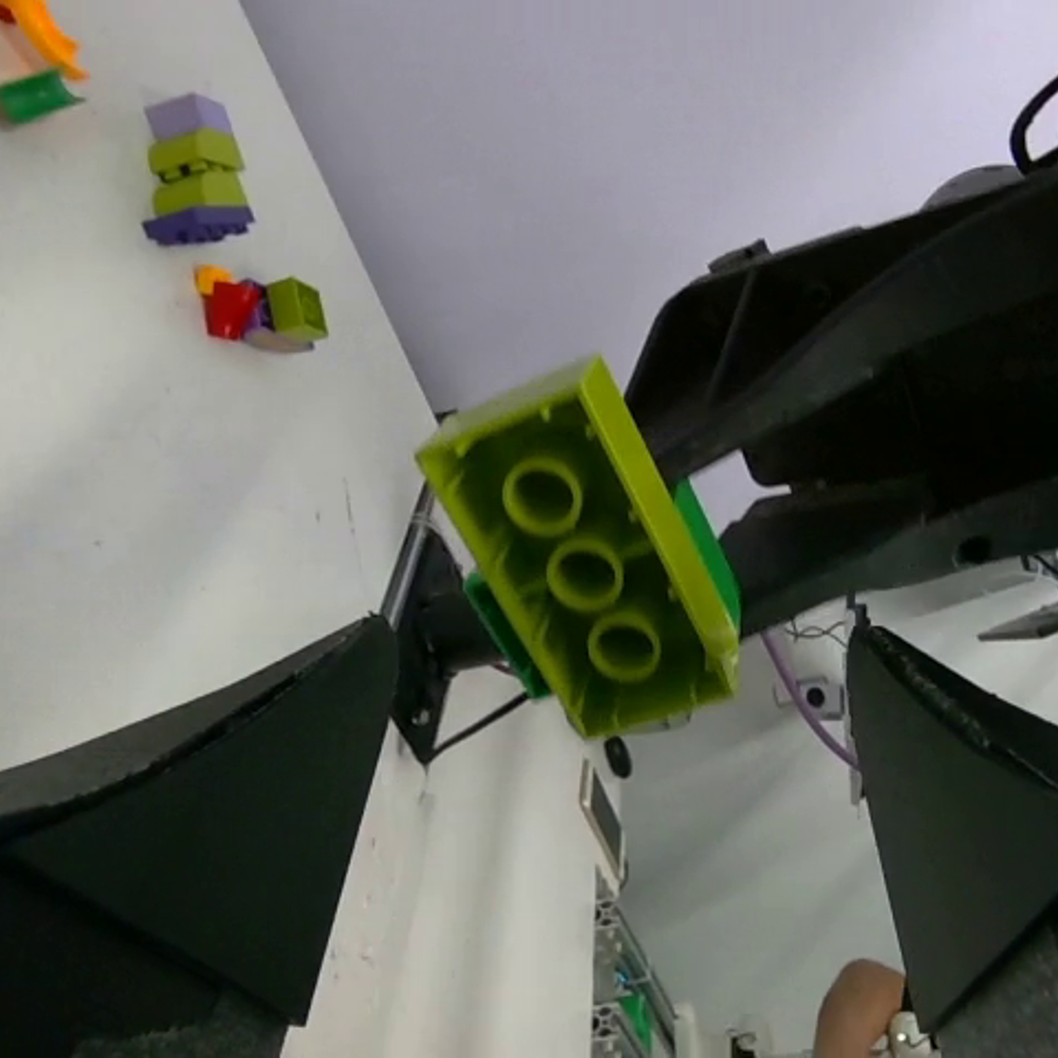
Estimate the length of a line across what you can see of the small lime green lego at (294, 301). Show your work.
Real span ~ 3.8 cm
Edge pixels: (290, 278), (302, 341)
Apparent span = sqrt((302 - 290)**2 + (341 - 278)**2) = 64 px
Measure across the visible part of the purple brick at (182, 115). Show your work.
Real span ~ 4.1 cm
Edge pixels: (149, 119), (225, 111)
Apparent span = sqrt((225 - 149)**2 + (119 - 111)**2) = 76 px
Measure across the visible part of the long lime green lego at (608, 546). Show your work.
Real span ~ 3.4 cm
Edge pixels: (498, 603), (677, 511)
Apparent span = sqrt((677 - 498)**2 + (603 - 511)**2) = 201 px
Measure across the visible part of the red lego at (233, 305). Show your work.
Real span ~ 3.1 cm
Edge pixels: (233, 283), (233, 338)
Apparent span = 338 - 283 = 55 px
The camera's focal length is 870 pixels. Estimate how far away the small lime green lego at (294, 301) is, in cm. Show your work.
Distance from the camera = focal length * real span / apparent span = 870 * 3.8 / 64 = 51.7 cm
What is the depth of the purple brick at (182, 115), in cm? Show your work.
Distance from the camera = focal length * real span / apparent span = 870 * 4.1 / 76 = 46.9 cm
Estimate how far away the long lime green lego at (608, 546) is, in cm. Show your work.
Distance from the camera = focal length * real span / apparent span = 870 * 3.4 / 201 = 14.7 cm
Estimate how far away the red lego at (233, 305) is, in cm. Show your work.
Distance from the camera = focal length * real span / apparent span = 870 * 3.1 / 55 = 49.0 cm
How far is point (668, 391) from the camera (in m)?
0.196
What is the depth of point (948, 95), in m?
0.709
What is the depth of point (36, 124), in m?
0.397
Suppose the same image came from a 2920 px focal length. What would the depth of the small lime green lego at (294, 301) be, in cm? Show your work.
Distance from the camera = focal length * real span / apparent span = 2920 * 3.8 / 64 = 173.4 cm
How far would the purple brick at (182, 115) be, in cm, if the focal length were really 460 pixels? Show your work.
Distance from the camera = focal length * real span / apparent span = 460 * 4.1 / 76 = 24.8 cm
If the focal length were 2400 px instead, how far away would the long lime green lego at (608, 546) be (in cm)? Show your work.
Distance from the camera = focal length * real span / apparent span = 2400 * 3.4 / 201 = 40.6 cm
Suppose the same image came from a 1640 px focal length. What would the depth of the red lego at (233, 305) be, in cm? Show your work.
Distance from the camera = focal length * real span / apparent span = 1640 * 3.1 / 55 = 92.4 cm
